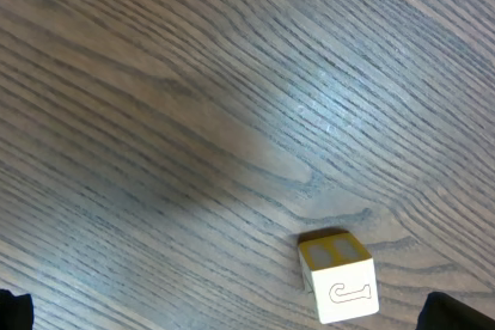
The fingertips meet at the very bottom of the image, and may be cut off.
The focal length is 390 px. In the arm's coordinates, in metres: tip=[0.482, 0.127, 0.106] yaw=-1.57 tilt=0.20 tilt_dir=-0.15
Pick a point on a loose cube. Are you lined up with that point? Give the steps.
Loose cube: pixel (341, 280)
Going straight down, the gripper lands at: (203, 187)
Error right in the image ≈ 0.065 m
Error up in the image ≈ -0.036 m
Image right, in the arm's axes = (cos(yaw), sin(yaw)) = (cos(-1.57), sin(-1.57)) = (0.001, -1.000)
Image up, in the arm's axes = (-sin(yaw), cos(yaw)) = (1.000, 0.001)
Move = error right × image right + error up × image up = 0.065 × (0.001, -1.000) + (-0.036) × (1.000, 0.001) = (-0.036, -0.065) m
New position = tip + move = (0.482, 0.127) + (-0.036, -0.065) = (0.446, 0.062) m
Distance to move = √((-0.036)² + (-0.065)²) = 0.074 m
Lined up (within 0.02 m)? 0.074 ≥ 0.02, so no
